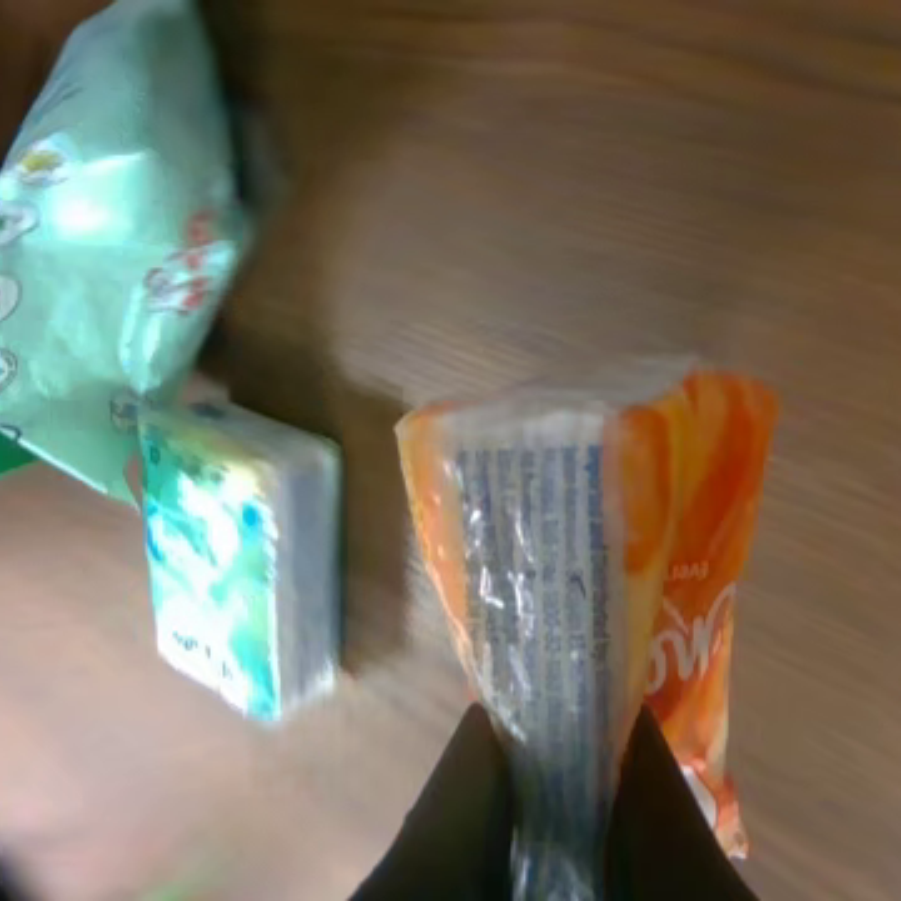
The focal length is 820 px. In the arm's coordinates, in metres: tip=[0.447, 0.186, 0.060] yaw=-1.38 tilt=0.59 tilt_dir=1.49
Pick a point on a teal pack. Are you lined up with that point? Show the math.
Teal pack: pixel (108, 223)
Spot straight below the gripper: (758, 553)
Error right in the image ≈ -0.134 m
Error up in the image ≈ 0.059 m
Image right, in the arm's axes = (cos(yaw), sin(yaw)) = (cos(-1.38), sin(-1.38)) = (0.190, -0.982)
Image up, in the arm's axes = (-sin(yaw), cos(yaw)) = (0.982, 0.190)
Move = error right · image right + error up · image up = -0.134 · (0.190, -0.982) + 0.059 · (0.982, 0.190) = (0.032, 0.143) m
Target = tip + move = (0.447, 0.186) + (0.032, 0.143) = (0.479, 0.329) m
Distance to move = √(0.032² + 0.143²) = 0.147 m
Lined up (within 0.02 m)? 0.147 ≥ 0.02, so no
